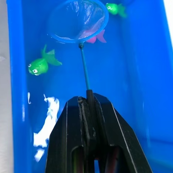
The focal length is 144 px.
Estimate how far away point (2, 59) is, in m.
0.164
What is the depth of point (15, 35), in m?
0.116
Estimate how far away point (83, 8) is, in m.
0.160
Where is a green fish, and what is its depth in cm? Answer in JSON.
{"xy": [41, 65], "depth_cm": 15.6}
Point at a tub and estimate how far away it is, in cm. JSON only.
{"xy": [19, 110], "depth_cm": 10.7}
